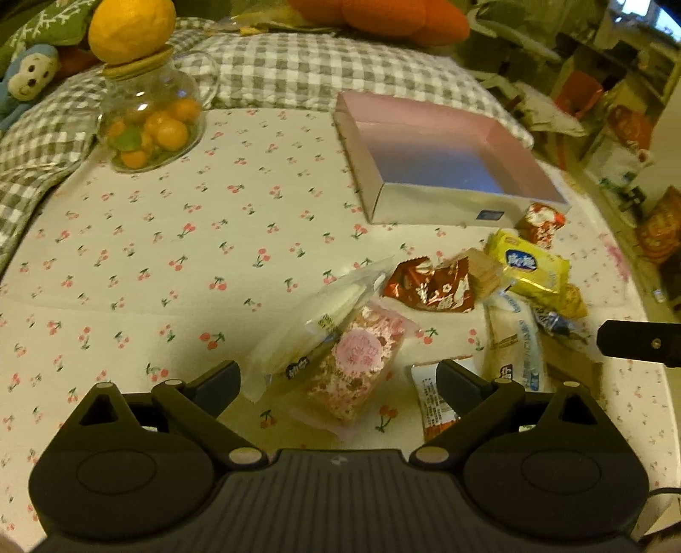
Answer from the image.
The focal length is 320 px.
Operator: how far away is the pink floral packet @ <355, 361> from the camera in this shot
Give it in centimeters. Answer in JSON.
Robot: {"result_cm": 18.5}
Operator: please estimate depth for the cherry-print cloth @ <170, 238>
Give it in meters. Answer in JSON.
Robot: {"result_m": 0.248}
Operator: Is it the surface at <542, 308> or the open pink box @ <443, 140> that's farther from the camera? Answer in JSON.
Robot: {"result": "open pink box @ <443, 140>"}
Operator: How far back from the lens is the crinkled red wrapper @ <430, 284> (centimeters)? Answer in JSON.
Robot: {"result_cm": 21.9}
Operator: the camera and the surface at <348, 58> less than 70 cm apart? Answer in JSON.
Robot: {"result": true}
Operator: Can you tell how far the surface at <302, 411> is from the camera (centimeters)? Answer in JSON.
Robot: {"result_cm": 18.8}
